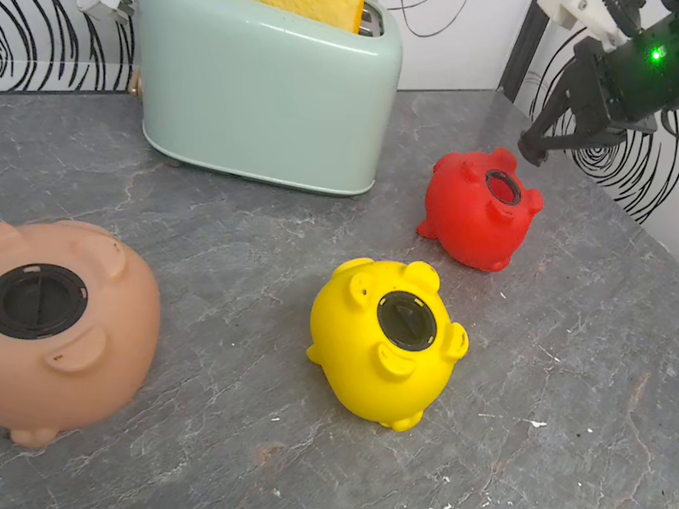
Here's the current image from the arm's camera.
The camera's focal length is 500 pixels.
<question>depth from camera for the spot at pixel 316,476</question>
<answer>35.7 centimeters</answer>
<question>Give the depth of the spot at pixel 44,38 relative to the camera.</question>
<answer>62.5 centimeters</answer>
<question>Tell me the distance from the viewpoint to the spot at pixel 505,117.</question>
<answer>83.1 centimeters</answer>
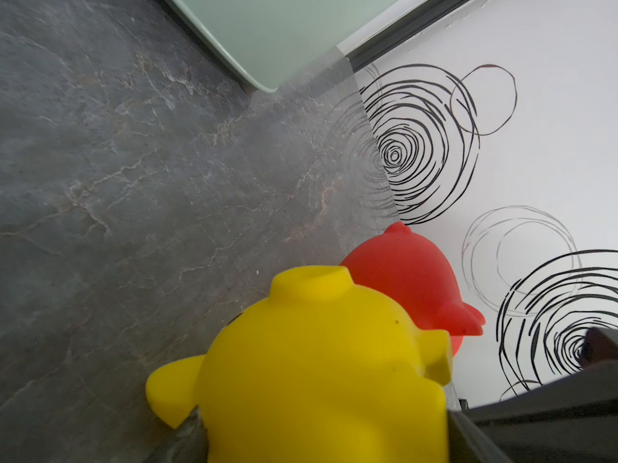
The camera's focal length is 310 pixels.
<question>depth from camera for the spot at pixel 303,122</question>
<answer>35.1 centimeters</answer>
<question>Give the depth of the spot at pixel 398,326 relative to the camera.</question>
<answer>10.4 centimeters</answer>
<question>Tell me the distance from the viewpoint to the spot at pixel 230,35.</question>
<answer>20.7 centimeters</answer>
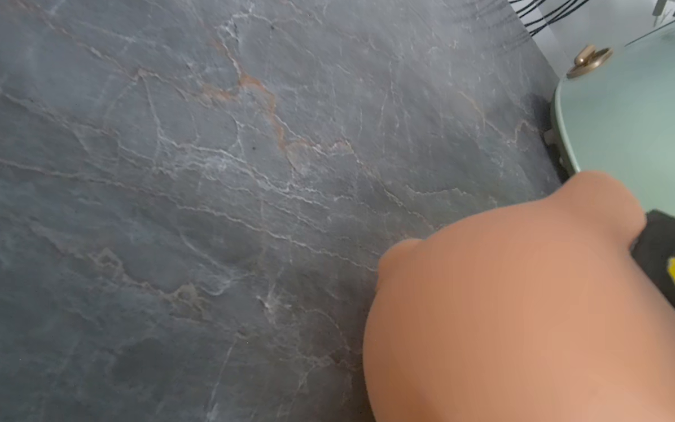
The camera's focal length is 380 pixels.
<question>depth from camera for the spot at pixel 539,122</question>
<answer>35.9 centimeters</answer>
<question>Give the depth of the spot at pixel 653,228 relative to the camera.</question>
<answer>11.1 centimeters</answer>
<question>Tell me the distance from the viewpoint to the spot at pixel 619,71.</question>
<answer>30.6 centimeters</answer>
